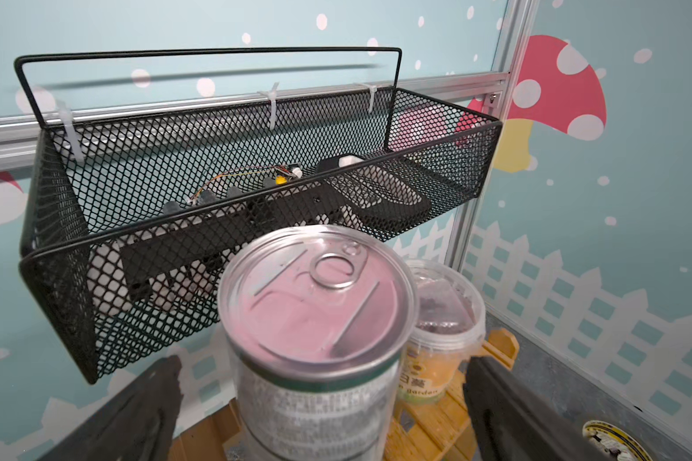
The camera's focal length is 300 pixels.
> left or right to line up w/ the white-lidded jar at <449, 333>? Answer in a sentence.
I'd say right.
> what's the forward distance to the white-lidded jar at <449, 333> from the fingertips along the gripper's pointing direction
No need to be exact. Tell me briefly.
Something like 2 inches.
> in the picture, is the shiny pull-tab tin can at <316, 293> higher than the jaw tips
Yes.
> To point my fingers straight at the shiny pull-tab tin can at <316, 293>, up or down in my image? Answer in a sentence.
Head up to aim at the shiny pull-tab tin can.
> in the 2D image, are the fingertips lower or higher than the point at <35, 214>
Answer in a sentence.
In the 2D image, the fingertips appear lower than the point at <35, 214>.
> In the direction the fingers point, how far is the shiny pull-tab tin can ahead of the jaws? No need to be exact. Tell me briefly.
Looks like 1 inch.
